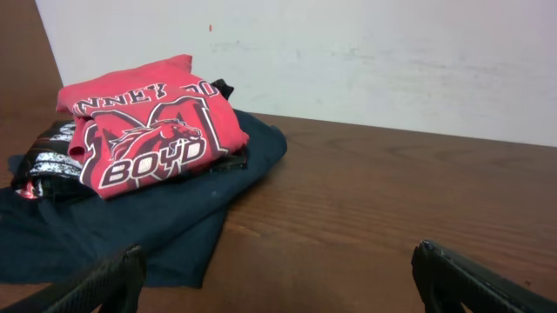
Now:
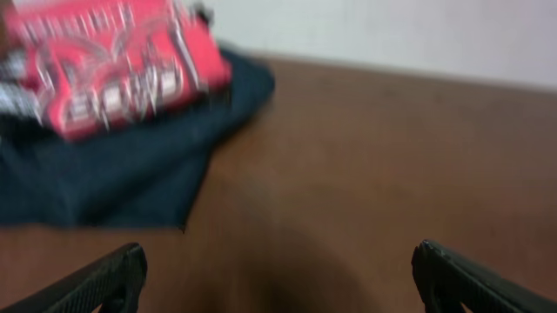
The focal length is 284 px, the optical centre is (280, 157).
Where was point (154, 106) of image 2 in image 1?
[179, 167]
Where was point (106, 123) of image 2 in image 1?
[137, 183]
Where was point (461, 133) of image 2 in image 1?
[467, 188]
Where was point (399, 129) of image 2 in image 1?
[406, 186]
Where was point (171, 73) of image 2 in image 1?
[196, 138]
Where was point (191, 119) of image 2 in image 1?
[211, 179]
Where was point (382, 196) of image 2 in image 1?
[393, 251]
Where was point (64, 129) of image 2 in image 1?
[100, 188]
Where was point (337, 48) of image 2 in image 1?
[342, 110]
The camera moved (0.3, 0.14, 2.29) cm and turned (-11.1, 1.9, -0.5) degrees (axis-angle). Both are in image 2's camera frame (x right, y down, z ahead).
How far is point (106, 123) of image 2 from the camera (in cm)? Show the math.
In image 1: (137, 183)
Lens distortion: small
Corrected for the turn = (137, 183) rotated by (11.1, -1.9, 0.5) degrees = (125, 126)
Disparity in x = 125 - 106 = 19 px
Pixels from centre = 125 - 280 = -155 px
Depth = (focal length * move right - pixels from centre * move ahead) / disparity = (284 * 0.3 - (-155) * 2.29) / 19 = (85.2 - (-354.95)) / 19 = 440.15 / 19 = 23.2 cm
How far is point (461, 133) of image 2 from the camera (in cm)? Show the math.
In image 1: (467, 188)
Lens distortion: small
Corrected for the turn = (467, 188) rotated by (11.1, -1.9, 0.5) degrees = (453, 134)
Disparity in x = 453 - 461 = -8 px, too small to triangulate
Depth by eye: about 41.2 cm
